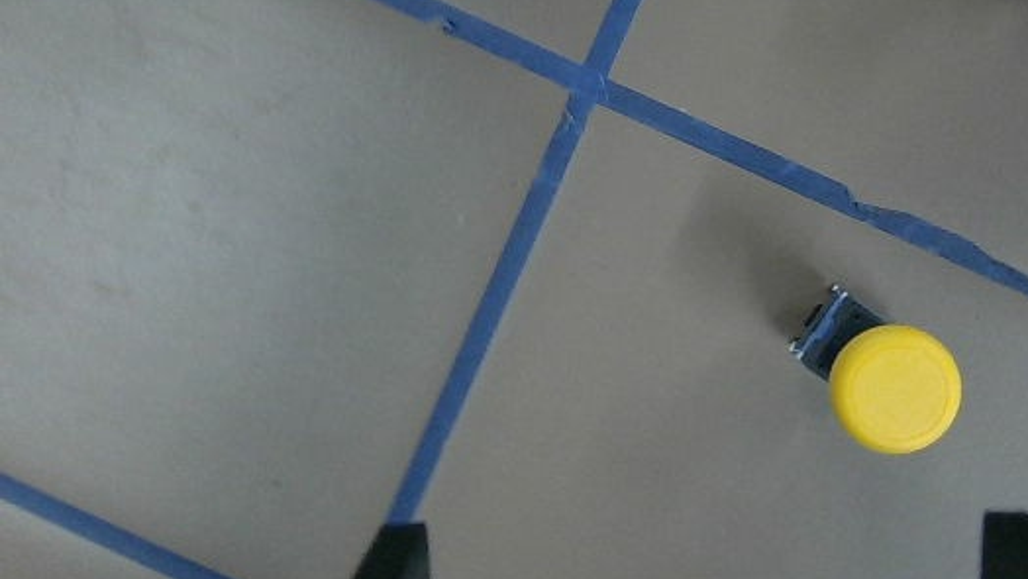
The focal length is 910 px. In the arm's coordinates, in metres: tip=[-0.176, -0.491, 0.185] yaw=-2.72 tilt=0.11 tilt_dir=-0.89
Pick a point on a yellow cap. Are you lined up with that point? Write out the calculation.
Yellow cap: pixel (895, 387)
Going straight down, the gripper lands at: (679, 358)
Gap right in the image ~ 0.064 m
Gap up in the image ~ 0.002 m
Image right, in the arm's axes = (cos(yaw), sin(yaw)) = (cos(-2.72), sin(-2.72)) = (-0.912, -0.409)
Image up, in the arm's axes = (-sin(yaw), cos(yaw)) = (0.409, -0.912)
Move = gap right * image right + gap up * image up = 0.064 * (-0.912, -0.409) + 0.002 * (0.409, -0.912) = (-0.058, -0.028) m
New position = tip + move = (-0.176, -0.491) + (-0.058, -0.028) = (-0.234, -0.519) m
Length of the move = sqrt((-0.058)**2 + (-0.028)**2) = 0.064 m
Lined up (within 0.02 m)? 0.064 >= 0.02, so no
